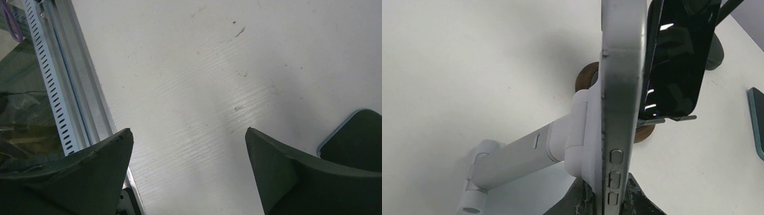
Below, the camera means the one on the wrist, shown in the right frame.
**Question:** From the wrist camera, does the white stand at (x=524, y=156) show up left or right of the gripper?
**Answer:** It's left for the white stand at (x=524, y=156).

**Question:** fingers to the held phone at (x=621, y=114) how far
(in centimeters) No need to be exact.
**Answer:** I estimate 9 cm.

